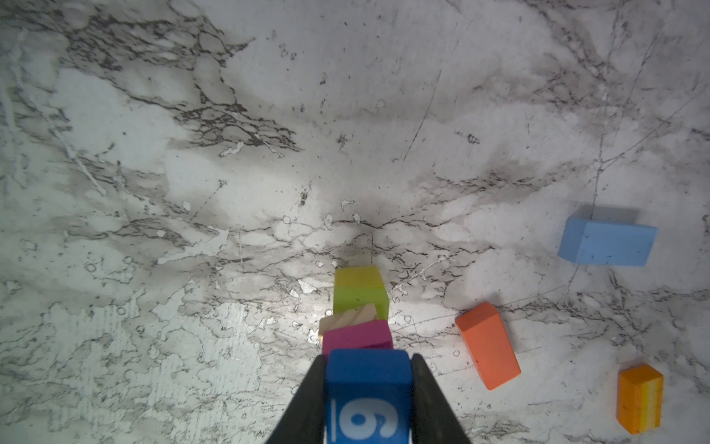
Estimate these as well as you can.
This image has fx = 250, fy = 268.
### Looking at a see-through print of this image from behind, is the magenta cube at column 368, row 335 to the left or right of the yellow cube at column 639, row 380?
Right.

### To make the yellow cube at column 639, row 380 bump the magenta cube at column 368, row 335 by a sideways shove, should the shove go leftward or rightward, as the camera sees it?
Leftward.

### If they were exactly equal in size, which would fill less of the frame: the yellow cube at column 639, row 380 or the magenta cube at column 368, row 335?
The yellow cube.

